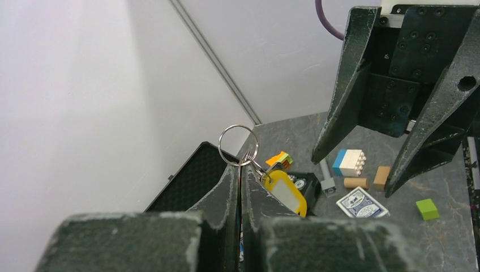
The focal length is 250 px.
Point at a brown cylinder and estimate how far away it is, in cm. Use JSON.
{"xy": [352, 182], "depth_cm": 57.1}
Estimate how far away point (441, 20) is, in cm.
15.9
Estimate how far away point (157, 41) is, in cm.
82.7
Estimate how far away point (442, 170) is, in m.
0.49
